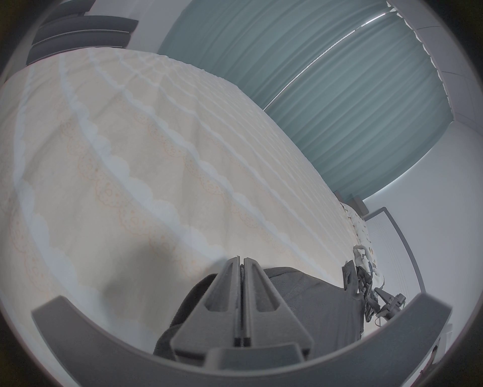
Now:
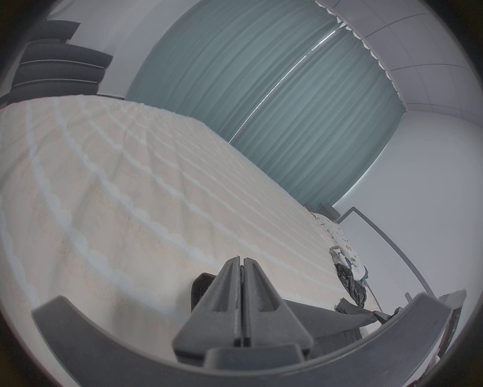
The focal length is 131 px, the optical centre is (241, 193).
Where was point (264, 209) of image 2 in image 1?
[298, 187]
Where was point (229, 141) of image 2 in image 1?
[263, 109]
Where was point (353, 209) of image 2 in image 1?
[383, 210]
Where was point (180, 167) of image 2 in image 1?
[198, 116]
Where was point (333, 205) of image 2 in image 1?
[363, 200]
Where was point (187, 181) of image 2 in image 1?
[205, 132]
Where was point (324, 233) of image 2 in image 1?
[350, 228]
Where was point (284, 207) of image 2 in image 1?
[317, 190]
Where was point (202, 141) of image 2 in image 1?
[232, 99]
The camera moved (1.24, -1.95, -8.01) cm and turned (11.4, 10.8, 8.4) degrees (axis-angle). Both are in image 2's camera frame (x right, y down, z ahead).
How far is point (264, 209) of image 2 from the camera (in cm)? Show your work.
Match in image 1: (298, 187)
Lens distortion: small
Without the rotation = (298, 187) rotated by (-11.4, -10.8, -8.4) degrees = (271, 207)
Parallax in x = 271 − 264 = 7 px, too small to triangulate
Estimated depth ≈ 45.5 cm
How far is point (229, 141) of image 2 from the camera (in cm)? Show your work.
Match in image 1: (263, 109)
Lens distortion: too large to triangulate
Estimated depth ≈ 139.9 cm
